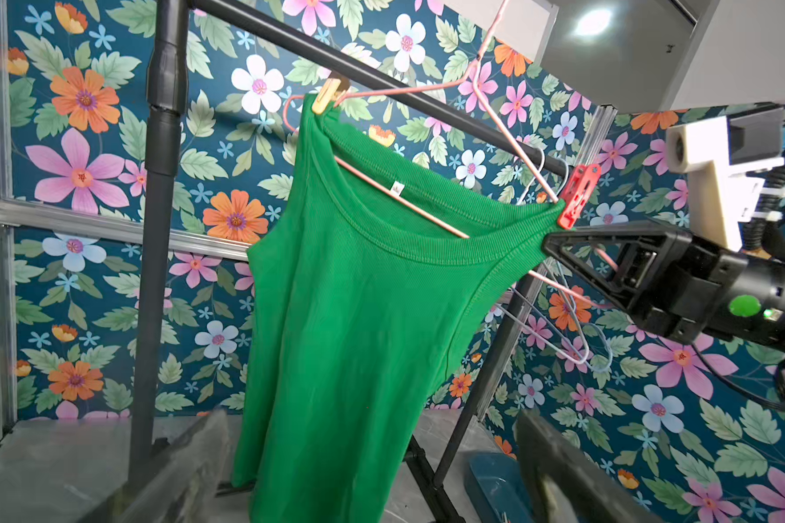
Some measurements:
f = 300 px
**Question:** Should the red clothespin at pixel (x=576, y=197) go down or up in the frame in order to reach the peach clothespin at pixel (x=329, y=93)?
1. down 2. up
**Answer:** 2. up

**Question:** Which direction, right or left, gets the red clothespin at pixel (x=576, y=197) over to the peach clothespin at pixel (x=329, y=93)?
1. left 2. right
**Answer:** 1. left

